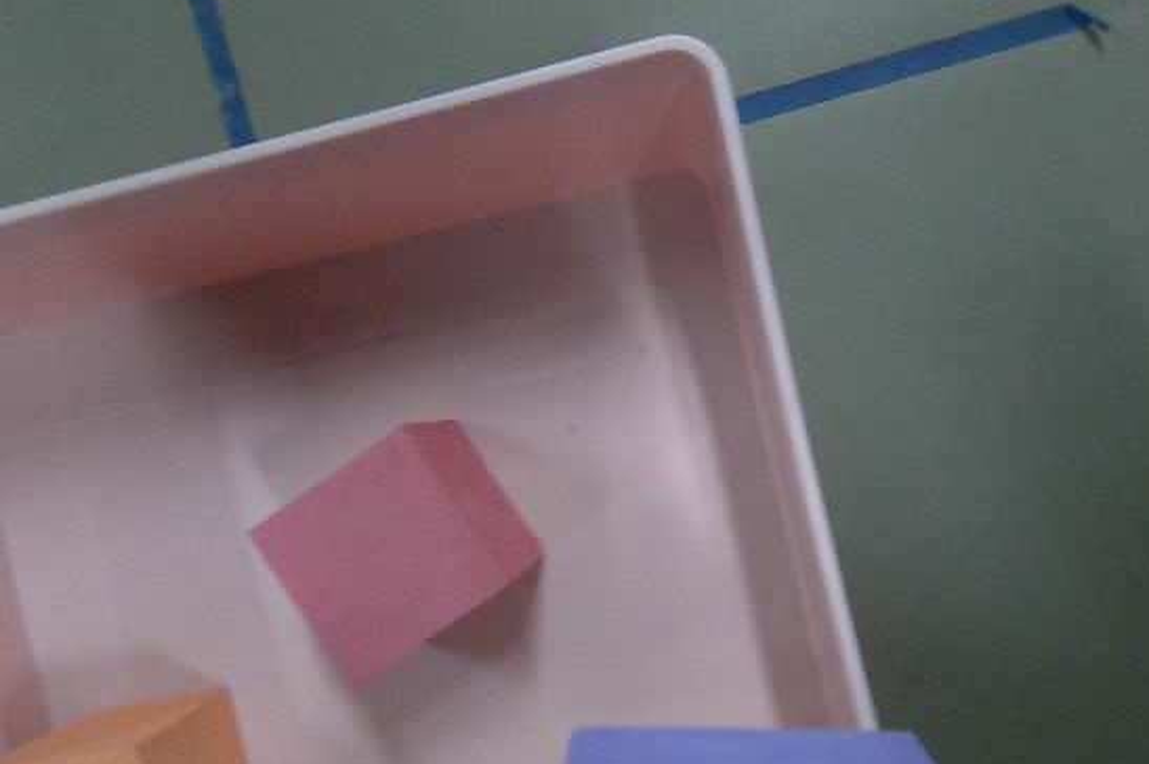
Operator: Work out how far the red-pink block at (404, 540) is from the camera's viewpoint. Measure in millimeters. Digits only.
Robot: 309
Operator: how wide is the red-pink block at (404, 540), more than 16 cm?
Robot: no
